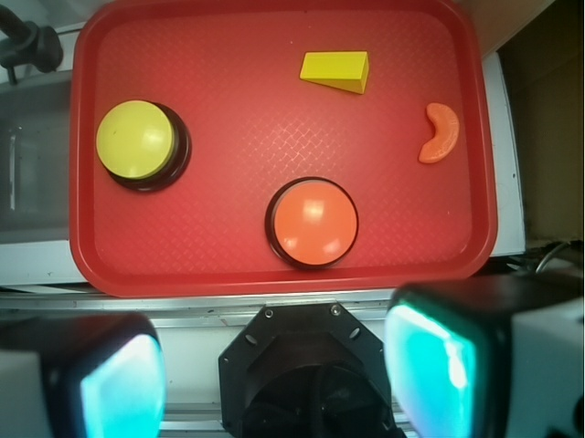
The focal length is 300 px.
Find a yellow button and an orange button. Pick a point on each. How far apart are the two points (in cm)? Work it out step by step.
Yellow button: at (137, 140), depth ≈ 25.5 cm
Orange button: at (313, 222), depth ≈ 25.5 cm
Gap in the image plane ≈ 16.6 cm
Depth gap = 25.5 - 25.5 = 0.0 cm
Total distance = √(gap in the image plane² + depth gap²) = √(16.6² + 0.0²) = 16.6 cm
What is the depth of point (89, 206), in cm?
28.2
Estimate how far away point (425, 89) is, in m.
0.30
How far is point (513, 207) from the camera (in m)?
0.29
